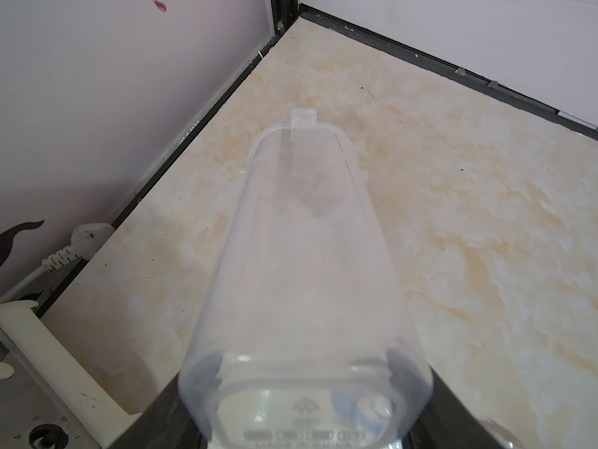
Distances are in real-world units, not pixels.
What distance is there between the spot at (163, 344) and the spot at (447, 109)?

14.3 inches

Is the distance from the camera to the spot at (553, 304) greater than the distance to the spot at (447, 109)? (Y/N)

N

Out of the spot at (49, 399) and the spot at (191, 191), which is closer in?

The spot at (49, 399)

What depth does the camera see the spot at (426, 399) at?

2.7 inches

What distance separates the spot at (163, 344) from the camera?

8.5 inches

Find the distance between the spot at (33, 365) and the camera.

7.1 inches

